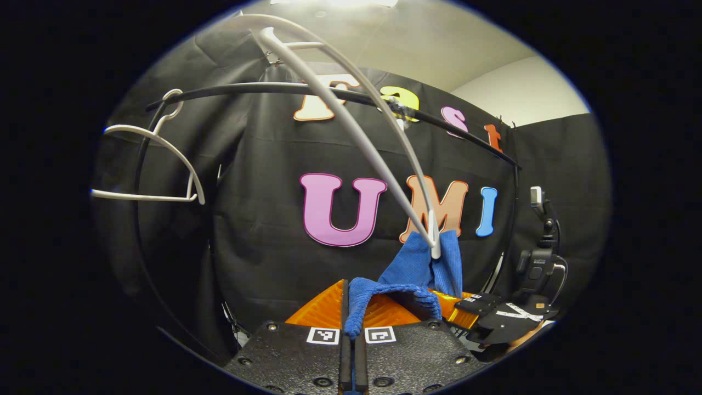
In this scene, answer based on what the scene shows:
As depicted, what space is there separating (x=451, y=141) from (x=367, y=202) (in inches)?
20.95

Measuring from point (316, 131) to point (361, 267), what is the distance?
1.963ft

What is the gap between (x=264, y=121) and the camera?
1.839 ft

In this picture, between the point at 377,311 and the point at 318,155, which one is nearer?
the point at 377,311

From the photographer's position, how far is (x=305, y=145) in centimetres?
59.4

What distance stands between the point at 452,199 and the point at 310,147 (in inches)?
24.31

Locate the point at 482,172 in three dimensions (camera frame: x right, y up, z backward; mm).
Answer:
(651, 160, -681)

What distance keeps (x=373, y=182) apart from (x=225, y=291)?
2.578 ft

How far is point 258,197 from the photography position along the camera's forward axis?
553 mm

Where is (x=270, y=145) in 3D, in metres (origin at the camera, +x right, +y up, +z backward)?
(-0.299, 0.232, -0.569)

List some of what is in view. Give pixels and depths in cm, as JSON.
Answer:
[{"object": "curved garment rail", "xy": [231, 89], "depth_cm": 14.0}]

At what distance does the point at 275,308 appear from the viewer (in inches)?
20.74

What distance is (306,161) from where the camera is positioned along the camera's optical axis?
0.594 meters

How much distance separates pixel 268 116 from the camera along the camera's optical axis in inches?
22.16

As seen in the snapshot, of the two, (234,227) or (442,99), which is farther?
(442,99)

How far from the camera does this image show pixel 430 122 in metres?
0.233

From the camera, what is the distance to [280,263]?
1.825ft

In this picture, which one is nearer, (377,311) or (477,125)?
(377,311)
